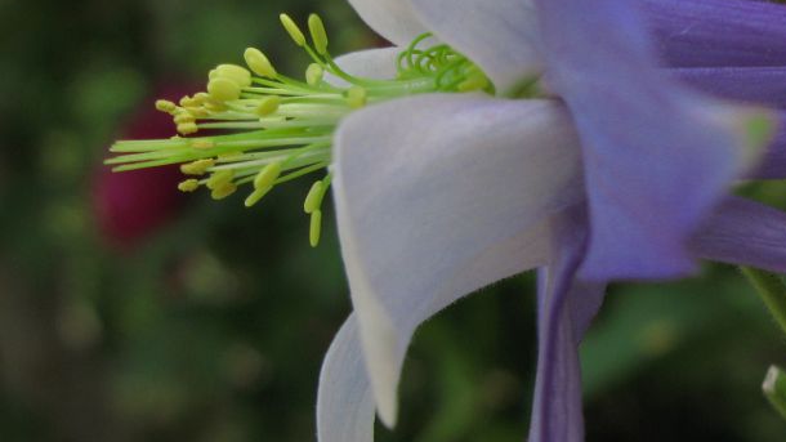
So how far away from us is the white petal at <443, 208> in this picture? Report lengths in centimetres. 10.7 centimetres from the camera.
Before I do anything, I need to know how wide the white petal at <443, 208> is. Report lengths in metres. The white petal at <443, 208>: about 0.009 metres.
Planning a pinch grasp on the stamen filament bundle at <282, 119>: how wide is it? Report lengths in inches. Around 0.4 inches, I'd say.
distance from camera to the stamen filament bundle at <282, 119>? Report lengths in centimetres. It's 11.9 centimetres away.
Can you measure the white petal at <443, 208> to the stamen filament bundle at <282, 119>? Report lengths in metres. Close to 0.015 metres.
